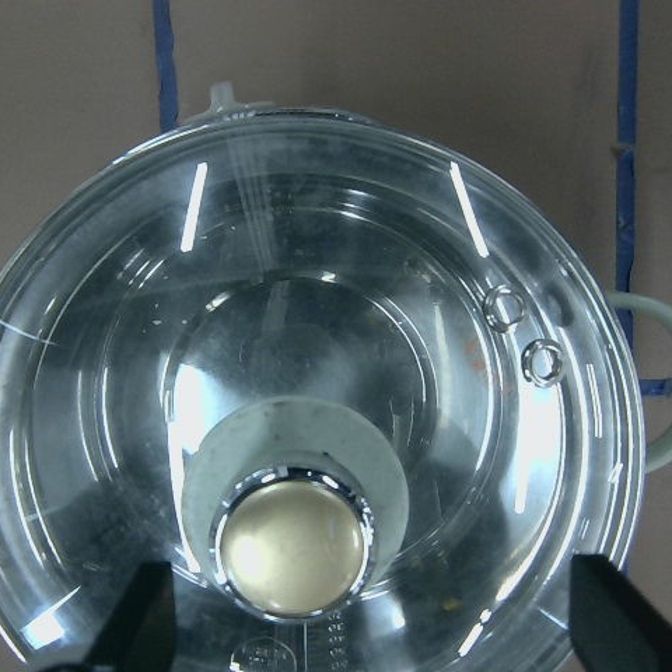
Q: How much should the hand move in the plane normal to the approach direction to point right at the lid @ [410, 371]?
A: Right by 23 millimeters / up by 36 millimeters.
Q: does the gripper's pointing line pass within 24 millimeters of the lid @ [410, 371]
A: No.
